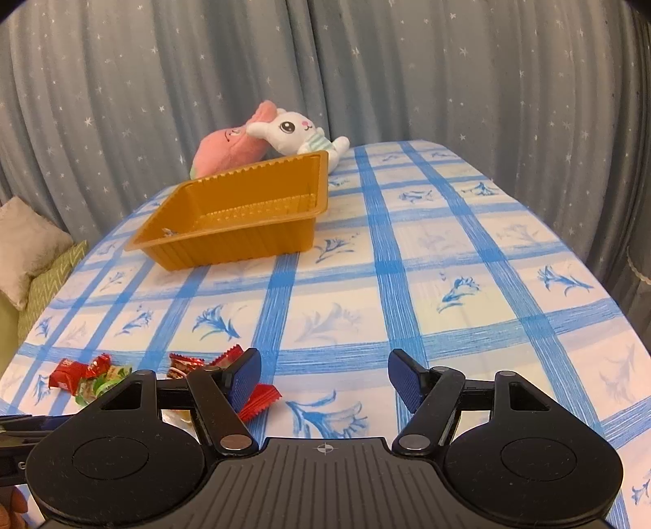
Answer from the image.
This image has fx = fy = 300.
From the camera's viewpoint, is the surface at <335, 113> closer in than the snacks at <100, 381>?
no

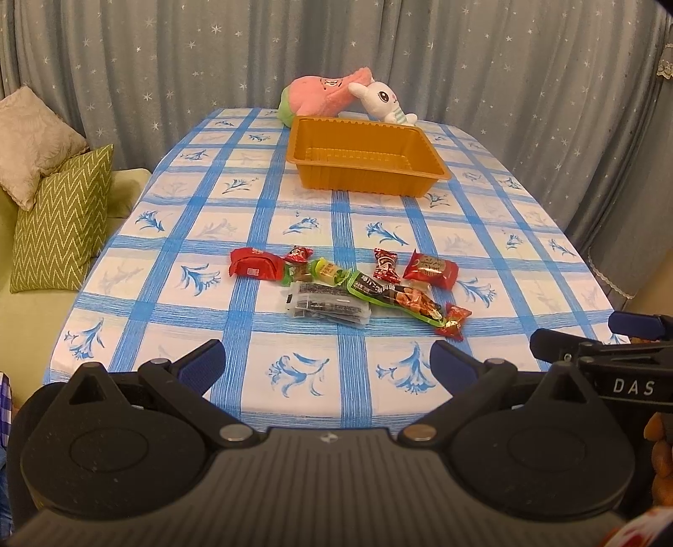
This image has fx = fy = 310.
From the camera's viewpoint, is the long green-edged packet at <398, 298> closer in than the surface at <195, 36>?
yes

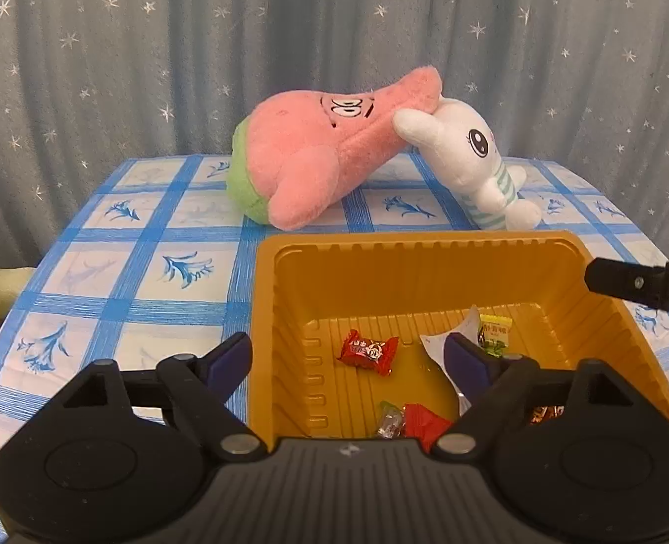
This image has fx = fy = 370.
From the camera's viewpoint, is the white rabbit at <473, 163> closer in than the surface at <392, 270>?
no

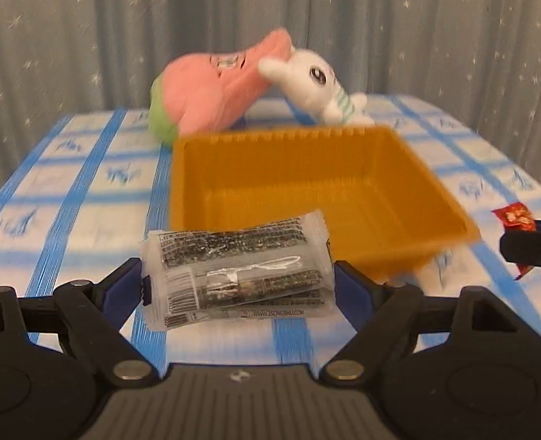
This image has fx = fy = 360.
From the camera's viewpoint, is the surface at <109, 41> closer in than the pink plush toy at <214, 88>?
no

